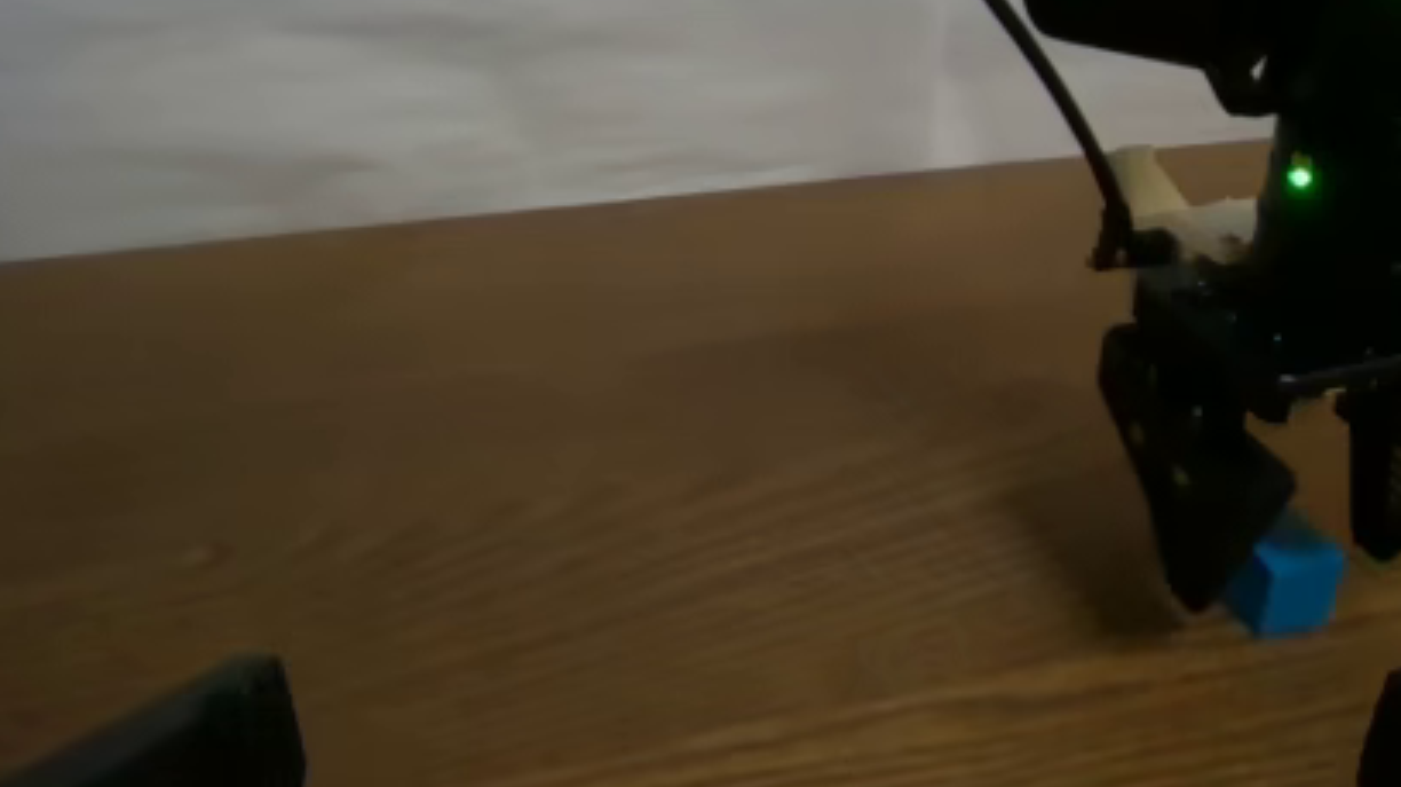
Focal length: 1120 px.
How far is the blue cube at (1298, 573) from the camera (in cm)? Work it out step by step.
Actual size ≈ 3.8 cm
Opposite edges: (1250, 633), (1326, 540)
Size in the image = √((1326 - 1250)² + (633 - 540)²) = 120 px
Distance = focal length × actual size / size in the image = 1120 × 3.8 / 120 = 35.5 cm
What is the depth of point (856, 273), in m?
0.567
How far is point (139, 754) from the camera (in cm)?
7.9
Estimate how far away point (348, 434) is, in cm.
44.0
